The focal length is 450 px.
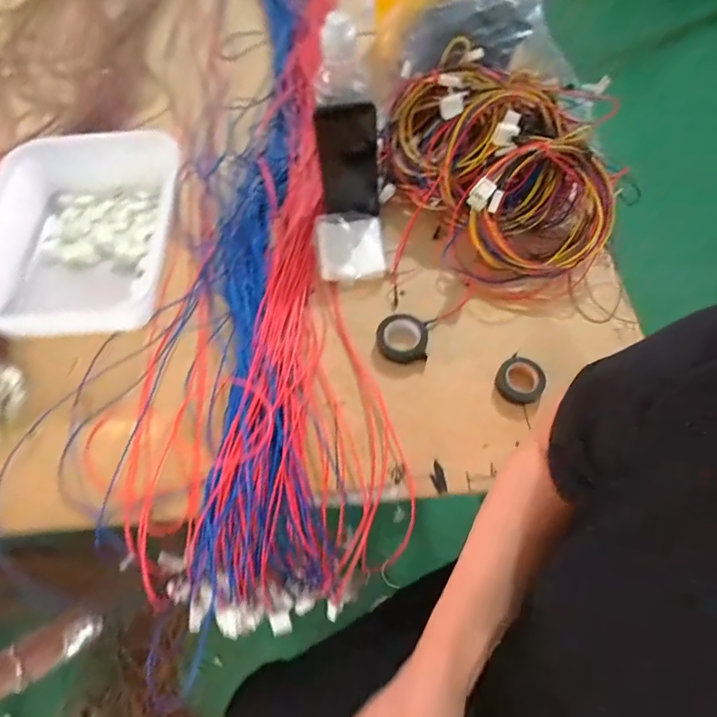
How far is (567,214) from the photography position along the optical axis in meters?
0.63

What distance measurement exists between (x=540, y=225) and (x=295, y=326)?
0.36 meters

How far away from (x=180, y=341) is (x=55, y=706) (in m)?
0.99

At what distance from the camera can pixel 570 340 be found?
542 millimetres

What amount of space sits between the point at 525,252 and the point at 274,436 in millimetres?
398

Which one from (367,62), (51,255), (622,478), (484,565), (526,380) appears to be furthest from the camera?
(367,62)

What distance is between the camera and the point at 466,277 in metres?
0.58

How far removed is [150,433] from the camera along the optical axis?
1.686 feet

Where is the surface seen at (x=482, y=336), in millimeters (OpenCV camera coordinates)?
(151, -27, 551)

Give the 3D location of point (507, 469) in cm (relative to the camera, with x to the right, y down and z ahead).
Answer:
(13.9, 10.4, 42.1)

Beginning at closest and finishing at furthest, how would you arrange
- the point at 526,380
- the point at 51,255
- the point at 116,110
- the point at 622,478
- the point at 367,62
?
1. the point at 622,478
2. the point at 526,380
3. the point at 51,255
4. the point at 116,110
5. the point at 367,62

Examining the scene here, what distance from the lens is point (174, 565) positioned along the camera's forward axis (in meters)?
0.55

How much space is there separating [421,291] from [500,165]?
17.9 centimetres

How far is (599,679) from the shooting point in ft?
1.56

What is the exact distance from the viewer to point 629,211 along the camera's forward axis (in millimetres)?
679

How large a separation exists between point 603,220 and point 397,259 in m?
0.25

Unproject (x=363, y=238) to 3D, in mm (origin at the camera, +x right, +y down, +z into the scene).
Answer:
(7, -161, 605)

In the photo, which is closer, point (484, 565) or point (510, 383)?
point (484, 565)

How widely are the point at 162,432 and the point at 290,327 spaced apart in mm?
194

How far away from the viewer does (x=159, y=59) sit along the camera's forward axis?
0.81 metres

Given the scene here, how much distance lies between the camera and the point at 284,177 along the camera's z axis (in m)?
0.69

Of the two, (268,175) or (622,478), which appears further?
(268,175)
